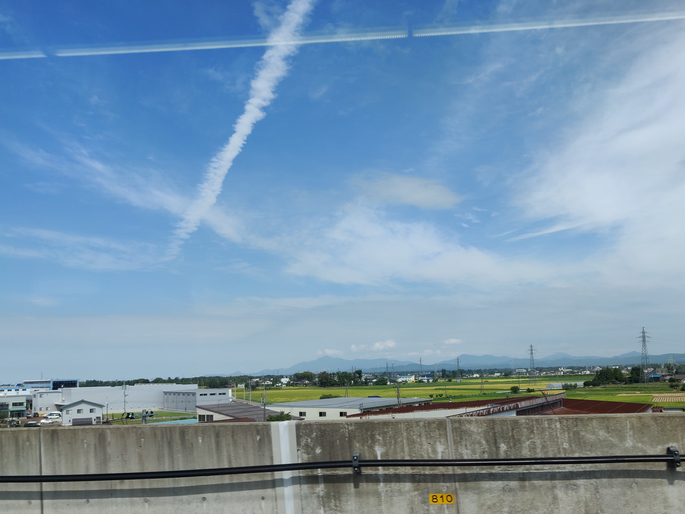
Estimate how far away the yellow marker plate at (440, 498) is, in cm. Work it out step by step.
Endpoints: (428, 498), (455, 498)
Physical size: about 26.8 cm
Apparent size = 455 - 428 = 27 px
Focal length: about 610 px
Distance from the camera = focal length * physical size / apparent size = 610 * 26.8 / 27 = 605.5 cm
